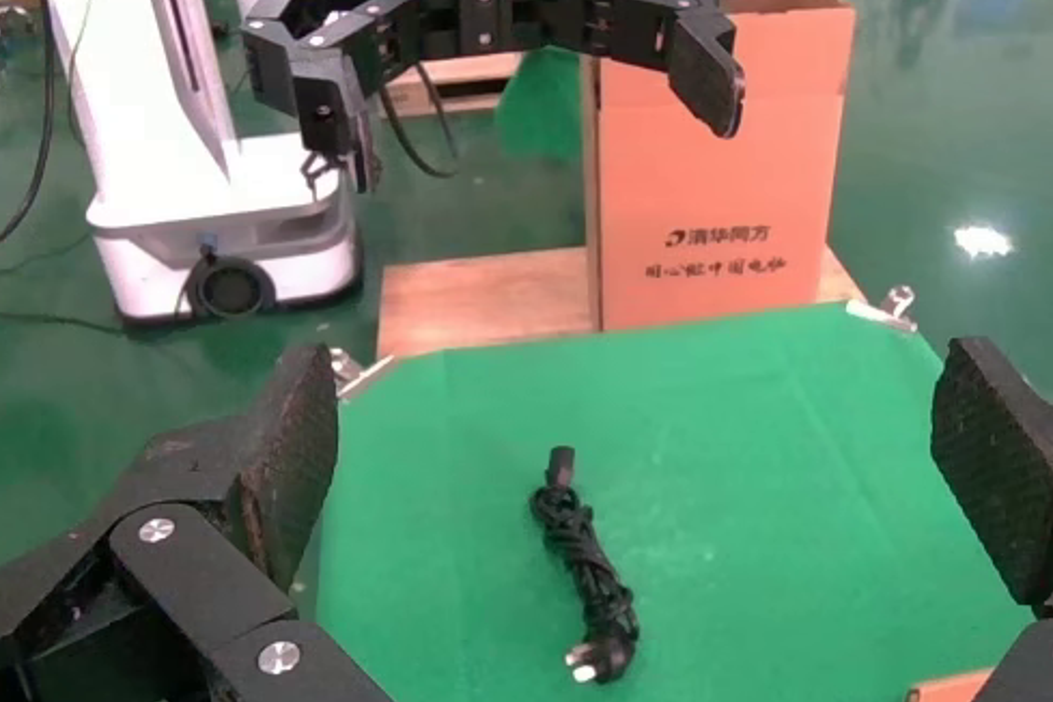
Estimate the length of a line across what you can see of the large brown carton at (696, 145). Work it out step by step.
Real size: about 39.5 cm
Edge pixels: (590, 148), (835, 142)
Size in pixels = sqrt((835 - 590)^2 + (148 - 142)^2) = 245 px
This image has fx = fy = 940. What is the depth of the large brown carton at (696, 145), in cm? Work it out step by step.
Depth = focal length * real size / size in pixels = 940 * 39.5 / 245 = 151.6 cm
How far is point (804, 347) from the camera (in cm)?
94.4
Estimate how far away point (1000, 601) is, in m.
0.679
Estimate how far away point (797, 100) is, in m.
1.448
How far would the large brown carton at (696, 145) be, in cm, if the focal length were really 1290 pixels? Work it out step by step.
Depth = focal length * real size / size in pixels = 1290 * 39.5 / 245 = 208.0 cm
